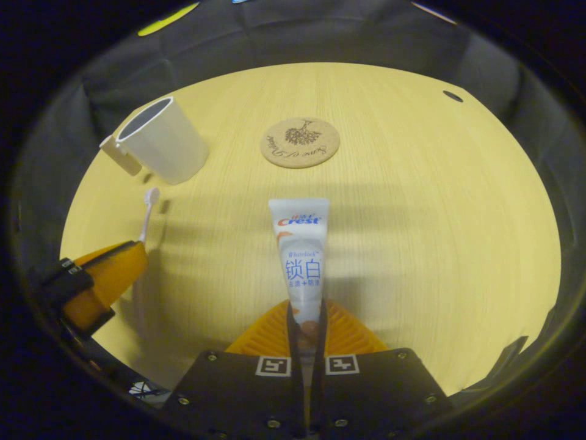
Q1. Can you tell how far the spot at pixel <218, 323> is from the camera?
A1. 15.6 cm

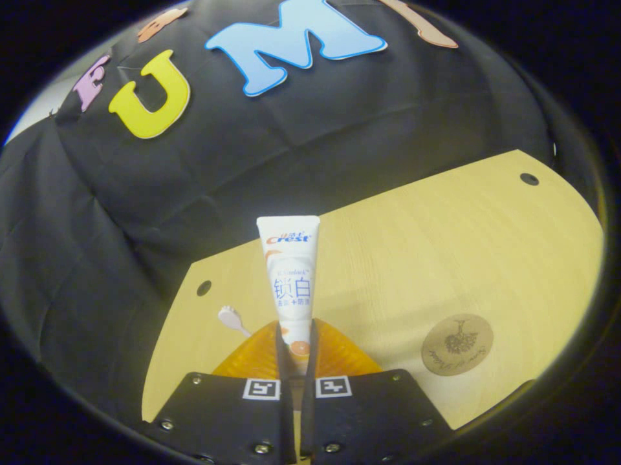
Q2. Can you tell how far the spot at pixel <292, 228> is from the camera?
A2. 13.3 cm

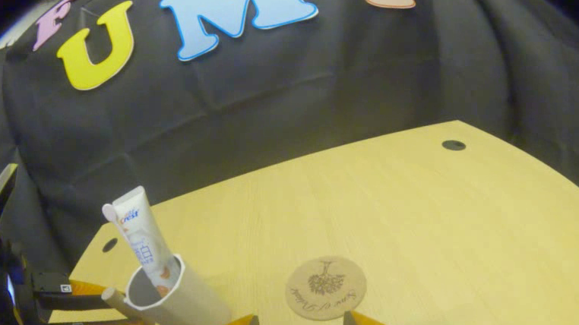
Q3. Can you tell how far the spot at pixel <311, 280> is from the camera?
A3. 25.5 cm

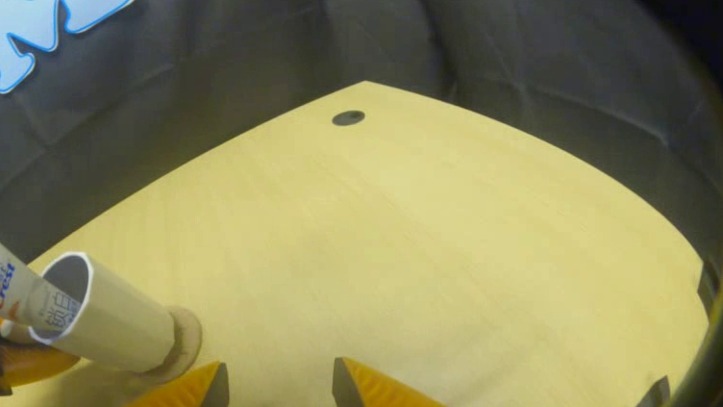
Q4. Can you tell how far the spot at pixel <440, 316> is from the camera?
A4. 22.2 cm

